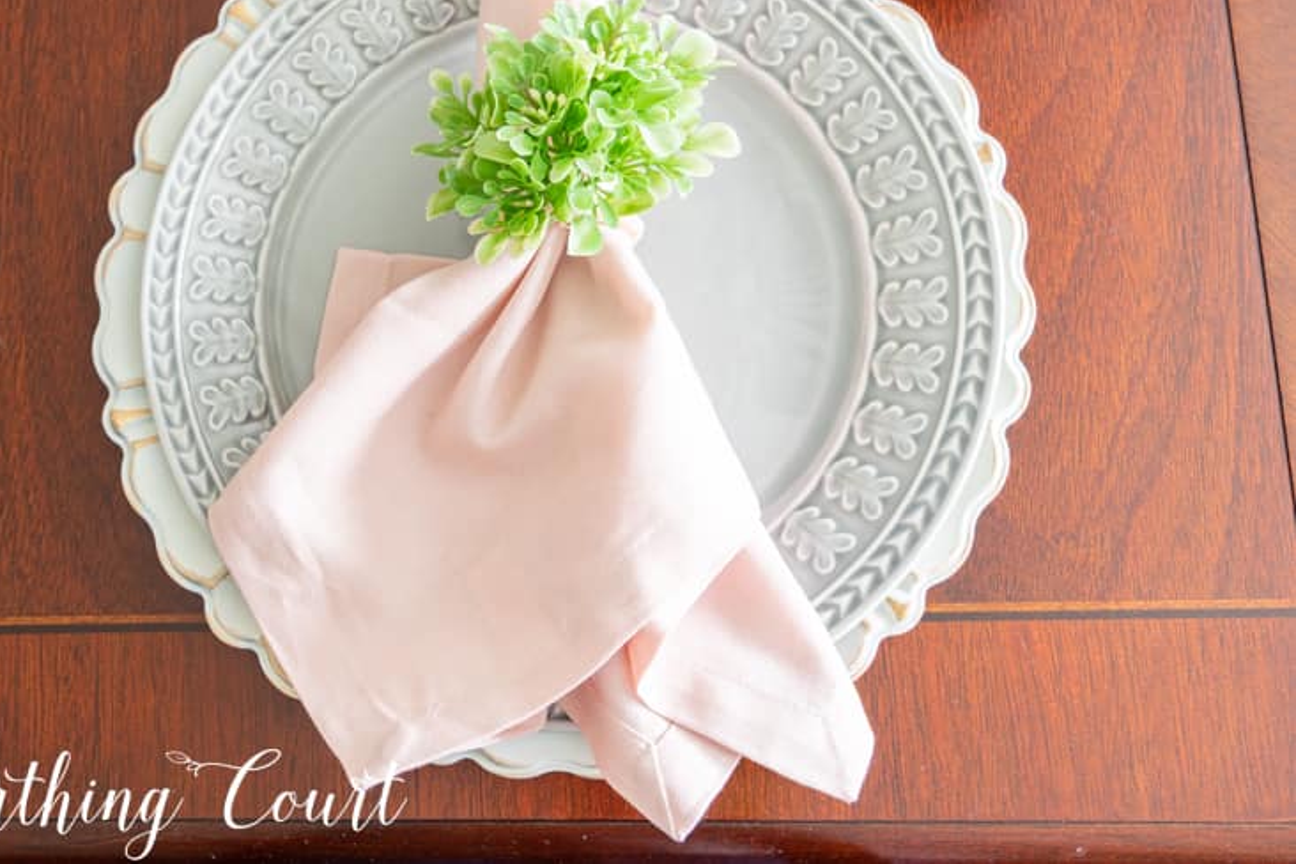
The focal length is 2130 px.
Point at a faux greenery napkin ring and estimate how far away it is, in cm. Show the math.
Location: (574, 126)
Edges: (429, 200), (723, 62)
Size in the image = sqrt((723 - 429)^2 + (200 - 62)^2) = 325 px
Actual size: about 9.6 cm
Depth = focal length * actual size / size in the image = 2130 * 9.6 / 325 = 62.9 cm
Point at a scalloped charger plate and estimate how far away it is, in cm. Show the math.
Location: (753, 266)
Edges: (115, 188), (1029, 294)
Size in the image = sqrt((1029 - 115)^2 + (294 - 188)^2) = 920 px
Actual size: about 30.4 cm
Depth = focal length * actual size / size in the image = 2130 * 30.4 / 920 = 70.4 cm
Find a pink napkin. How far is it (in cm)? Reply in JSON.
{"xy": [528, 496], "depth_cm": 65.1}
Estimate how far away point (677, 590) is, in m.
0.631
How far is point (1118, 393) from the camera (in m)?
0.702
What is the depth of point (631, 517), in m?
0.634
